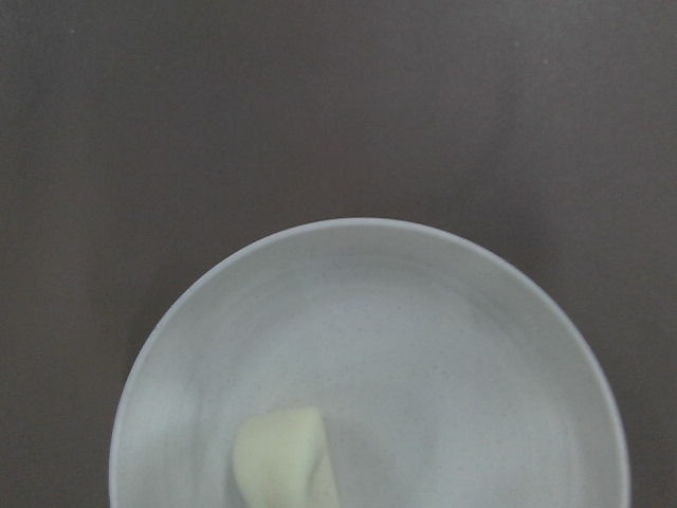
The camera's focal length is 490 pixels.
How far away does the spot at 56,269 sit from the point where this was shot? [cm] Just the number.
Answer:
23.2
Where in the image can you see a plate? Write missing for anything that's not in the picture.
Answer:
423,318
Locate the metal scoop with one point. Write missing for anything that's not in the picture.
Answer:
missing
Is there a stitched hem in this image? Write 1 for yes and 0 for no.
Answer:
0
